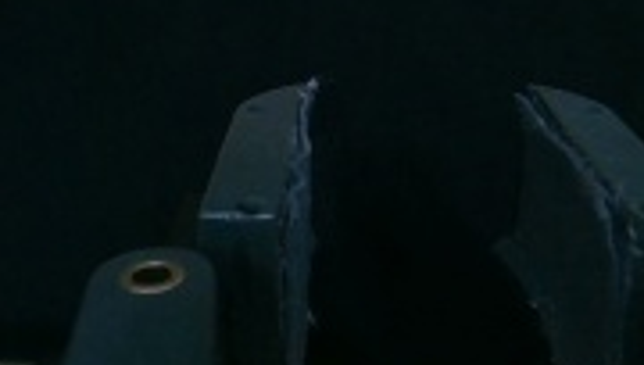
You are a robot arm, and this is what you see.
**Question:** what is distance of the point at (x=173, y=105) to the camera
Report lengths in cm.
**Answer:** 16.6

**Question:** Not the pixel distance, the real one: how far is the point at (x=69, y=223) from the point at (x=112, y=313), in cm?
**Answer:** 9.0

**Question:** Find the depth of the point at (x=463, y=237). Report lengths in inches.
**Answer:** 5.4

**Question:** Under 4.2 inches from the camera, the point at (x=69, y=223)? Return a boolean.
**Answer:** False

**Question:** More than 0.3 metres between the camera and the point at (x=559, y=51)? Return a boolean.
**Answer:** False

